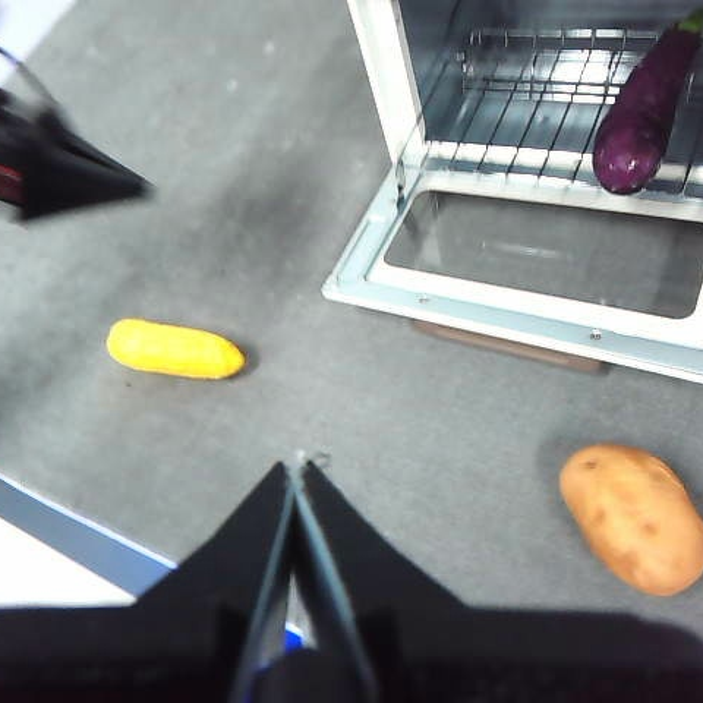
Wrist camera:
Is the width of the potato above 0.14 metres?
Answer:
No.
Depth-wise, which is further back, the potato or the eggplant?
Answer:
The eggplant is further.
